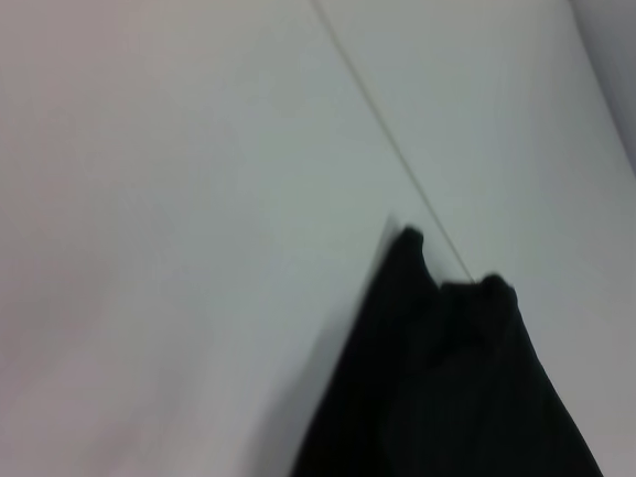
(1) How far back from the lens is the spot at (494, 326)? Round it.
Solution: 32 cm.
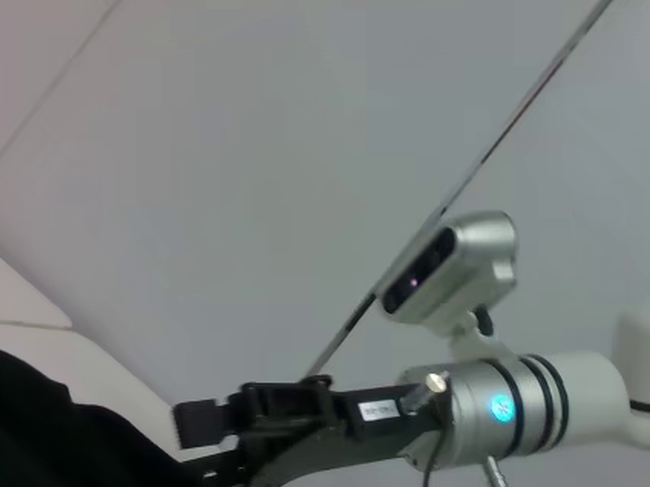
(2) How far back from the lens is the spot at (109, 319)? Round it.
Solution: 90 cm.
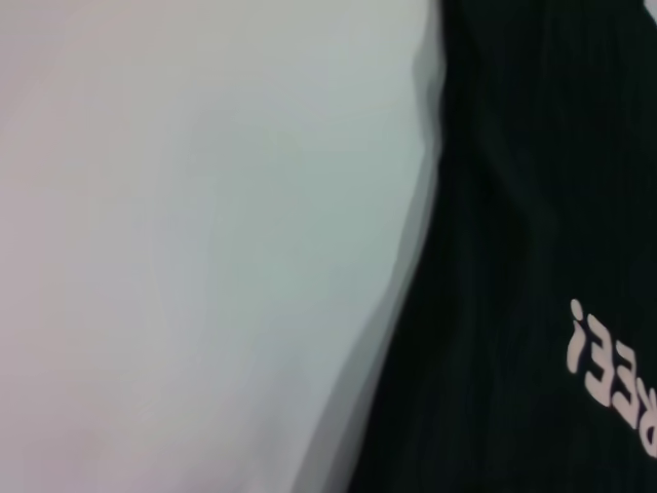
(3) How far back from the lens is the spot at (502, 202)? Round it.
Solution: 31 cm.
